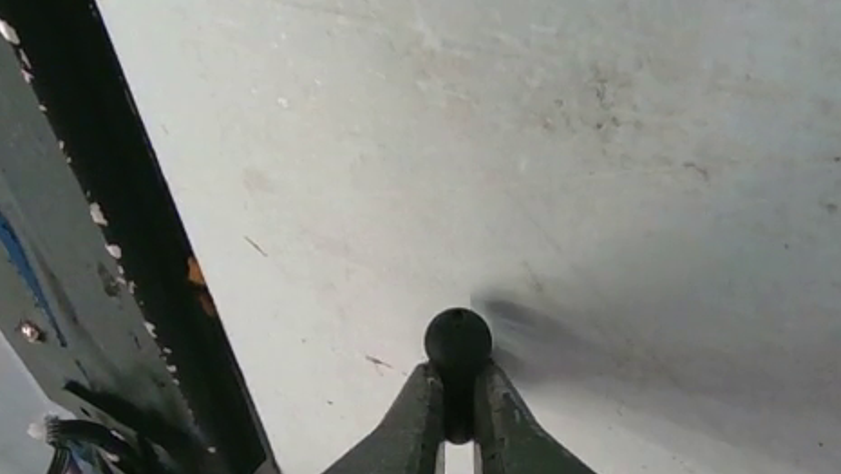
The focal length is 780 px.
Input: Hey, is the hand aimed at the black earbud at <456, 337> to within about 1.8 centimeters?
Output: yes
